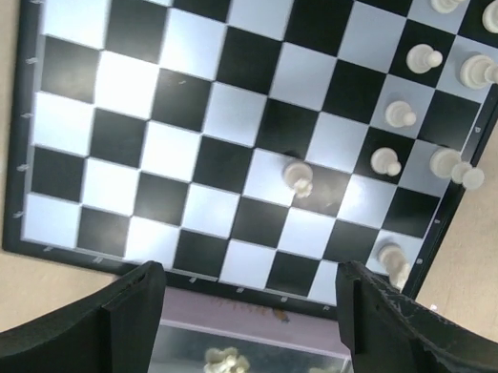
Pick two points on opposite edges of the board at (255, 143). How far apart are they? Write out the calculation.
Actual span ≈ 28.8 cm
Edges: (10, 143), (484, 143)
Span in the image = 484 - 10 = 474 px
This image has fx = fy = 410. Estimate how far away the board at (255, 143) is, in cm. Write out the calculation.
Distance from the camera = focal length * actual span / span in the image = 410 * 28.8 / 474 = 24.9 cm
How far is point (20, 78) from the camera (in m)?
0.228
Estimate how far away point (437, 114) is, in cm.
25.0
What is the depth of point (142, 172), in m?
0.250
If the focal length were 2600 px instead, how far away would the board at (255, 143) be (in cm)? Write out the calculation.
Distance from the camera = focal length * actual span / span in the image = 2600 * 28.8 / 474 = 158.0 cm
